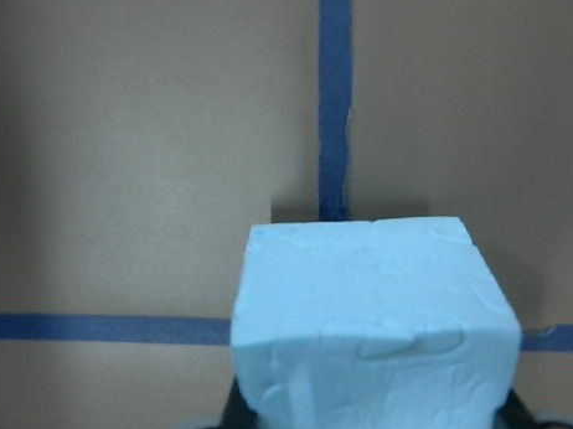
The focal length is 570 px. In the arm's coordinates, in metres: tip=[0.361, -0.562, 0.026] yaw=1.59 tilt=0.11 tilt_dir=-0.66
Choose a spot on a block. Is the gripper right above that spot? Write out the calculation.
Block: at (375, 332)
Spot straight below the gripper: (365, 386)
Gap right in the image: about 0.002 m
Gap up in the image: about 0.035 m
Image right, in the arm's axes = (cos(yaw), sin(yaw)) = (cos(1.59), sin(1.59)) = (-0.019, 1.000)
Image up, in the arm's axes = (-sin(yaw), cos(yaw)) = (-1.000, -0.019)
Move = gap right * image right + gap up * image up = 0.002 * (-0.019, 1.000) + 0.035 * (-1.000, -0.019) = (-0.035, 0.001) m
New position = tip + move = (0.361, -0.562) + (-0.035, 0.001) = (0.326, -0.561) m
Distance to move = sqrt((-0.035)^2 + 0.001^2) = 0.035 m
Lined up (within 0.02 m)? 0.035 >= 0.02, so no
